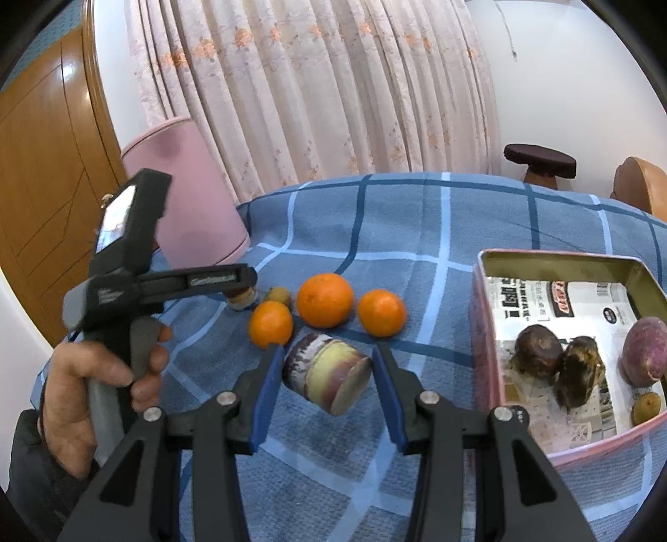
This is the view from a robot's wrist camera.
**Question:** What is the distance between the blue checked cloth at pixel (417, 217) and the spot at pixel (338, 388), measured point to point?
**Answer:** 22.8cm

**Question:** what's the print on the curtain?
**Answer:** It has a faded floral print in orange and pinkish tones.

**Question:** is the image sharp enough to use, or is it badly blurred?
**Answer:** It's sharp enough, with the objects on the table clearly visible.

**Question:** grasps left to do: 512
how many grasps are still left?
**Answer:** There are 512 grasps left.

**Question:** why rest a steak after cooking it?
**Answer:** Resting helps it hold onto its juices when you cut it.

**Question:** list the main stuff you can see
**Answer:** There are orange citrus fruits, a striped cylindrical object, a pink cylinder, a newspaper-lined tin with dark roundish items, a hand holding a gripper device, a curtain and a wooden door.

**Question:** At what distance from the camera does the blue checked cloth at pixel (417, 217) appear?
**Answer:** 26.8cm

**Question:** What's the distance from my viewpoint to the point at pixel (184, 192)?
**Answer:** 27.7cm

